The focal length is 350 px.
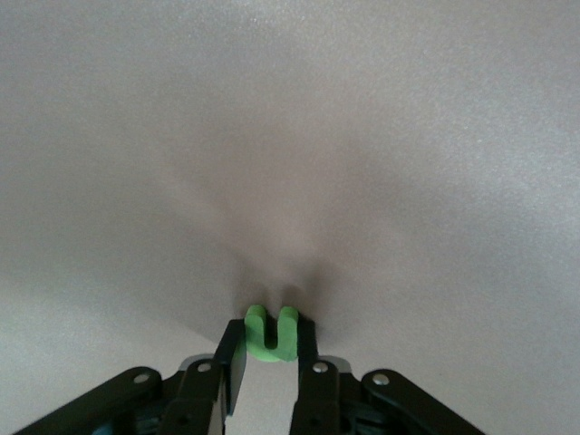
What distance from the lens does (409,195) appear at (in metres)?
0.13

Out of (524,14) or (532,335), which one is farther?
(532,335)

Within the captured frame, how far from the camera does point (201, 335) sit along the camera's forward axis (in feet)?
0.54

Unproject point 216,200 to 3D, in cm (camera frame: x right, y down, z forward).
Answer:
(-3.1, -0.8, 14.3)

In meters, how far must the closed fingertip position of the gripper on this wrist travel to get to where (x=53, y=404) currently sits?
0.13

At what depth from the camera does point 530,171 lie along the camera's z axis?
12.5 cm

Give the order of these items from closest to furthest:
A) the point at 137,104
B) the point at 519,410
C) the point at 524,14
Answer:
the point at 524,14 < the point at 137,104 < the point at 519,410

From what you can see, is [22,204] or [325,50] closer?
[325,50]

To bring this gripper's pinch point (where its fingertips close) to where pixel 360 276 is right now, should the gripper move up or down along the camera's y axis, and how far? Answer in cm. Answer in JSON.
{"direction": "up", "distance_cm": 3.9}

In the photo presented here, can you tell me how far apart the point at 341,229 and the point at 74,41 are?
0.404 feet

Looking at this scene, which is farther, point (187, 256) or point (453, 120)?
point (187, 256)

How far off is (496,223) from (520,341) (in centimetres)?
5.4

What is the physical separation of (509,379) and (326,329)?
0.271 ft

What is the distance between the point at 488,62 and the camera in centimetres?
11.6

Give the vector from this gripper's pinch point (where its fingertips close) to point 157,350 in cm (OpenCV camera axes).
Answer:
(-5.6, 0.0, 0.5)

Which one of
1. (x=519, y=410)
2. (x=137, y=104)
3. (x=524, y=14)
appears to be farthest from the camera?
(x=519, y=410)

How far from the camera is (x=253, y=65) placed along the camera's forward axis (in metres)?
0.12

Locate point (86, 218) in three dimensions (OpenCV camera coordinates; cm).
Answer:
(-9.0, -0.1, 15.2)

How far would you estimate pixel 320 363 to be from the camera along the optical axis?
0.12m

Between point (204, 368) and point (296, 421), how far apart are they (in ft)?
0.14

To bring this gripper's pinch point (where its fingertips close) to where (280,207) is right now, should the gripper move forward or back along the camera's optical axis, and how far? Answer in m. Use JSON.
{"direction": "back", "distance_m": 0.024}

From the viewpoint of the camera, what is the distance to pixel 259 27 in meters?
0.12

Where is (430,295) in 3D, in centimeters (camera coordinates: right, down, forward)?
(5.7, 3.1, 14.4)

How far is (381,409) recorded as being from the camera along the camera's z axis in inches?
4.01

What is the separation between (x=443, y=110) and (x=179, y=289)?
13.0 centimetres

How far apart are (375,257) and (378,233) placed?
0.01 m

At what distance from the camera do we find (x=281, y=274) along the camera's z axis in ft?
0.49
